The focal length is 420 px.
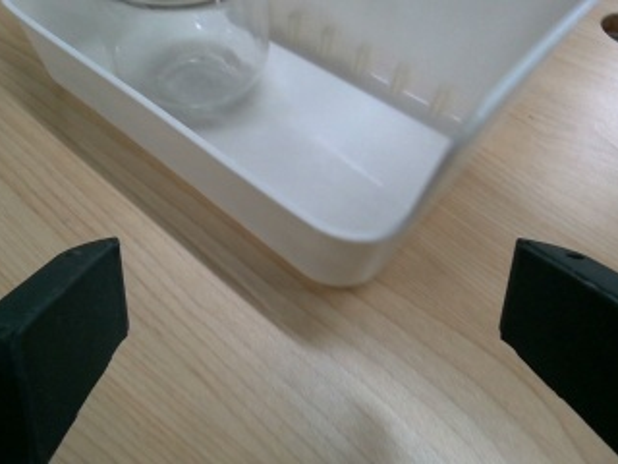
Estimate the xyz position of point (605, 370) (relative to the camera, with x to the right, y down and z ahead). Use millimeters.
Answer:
(50, 23, 74)

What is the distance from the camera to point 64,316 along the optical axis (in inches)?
2.62

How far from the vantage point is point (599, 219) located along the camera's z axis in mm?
204

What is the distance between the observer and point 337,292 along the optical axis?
17.1 cm

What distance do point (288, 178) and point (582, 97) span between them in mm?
182

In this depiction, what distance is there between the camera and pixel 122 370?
0.477ft

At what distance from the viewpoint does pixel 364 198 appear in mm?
199

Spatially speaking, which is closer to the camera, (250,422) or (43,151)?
(250,422)

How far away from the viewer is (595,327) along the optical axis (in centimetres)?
7.5

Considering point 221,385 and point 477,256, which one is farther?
point 477,256

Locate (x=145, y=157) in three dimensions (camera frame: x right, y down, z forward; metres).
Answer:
(-0.081, -0.037, 0.202)

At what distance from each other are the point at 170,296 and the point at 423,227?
0.114m

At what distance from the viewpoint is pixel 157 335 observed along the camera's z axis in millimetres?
154

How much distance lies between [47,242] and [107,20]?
0.097 meters

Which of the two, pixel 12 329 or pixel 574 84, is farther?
pixel 574 84

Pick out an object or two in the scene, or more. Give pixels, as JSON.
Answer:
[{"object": "white rectangular plastic tray", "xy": [350, 227]}, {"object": "clear glass jar", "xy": [190, 49]}]

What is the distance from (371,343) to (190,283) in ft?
0.246

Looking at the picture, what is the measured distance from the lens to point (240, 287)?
0.168m
